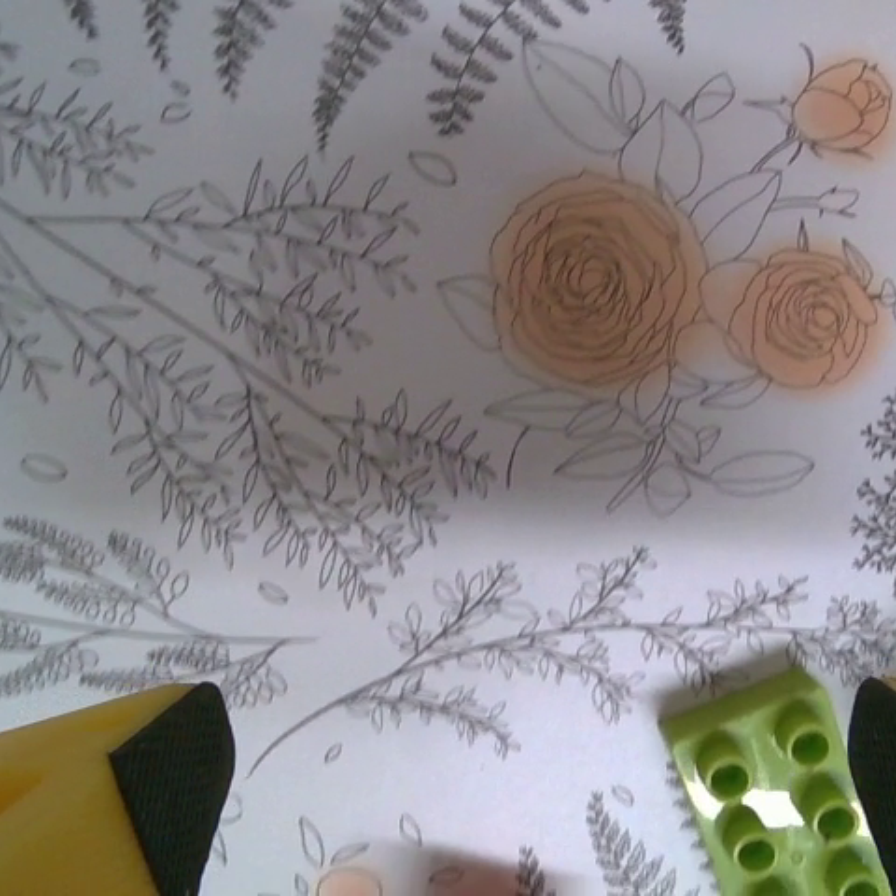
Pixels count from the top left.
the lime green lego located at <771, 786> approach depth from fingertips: 0.03 m
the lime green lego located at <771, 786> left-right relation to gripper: right
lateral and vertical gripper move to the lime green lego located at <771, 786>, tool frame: right 0.05 m / down 0.05 m
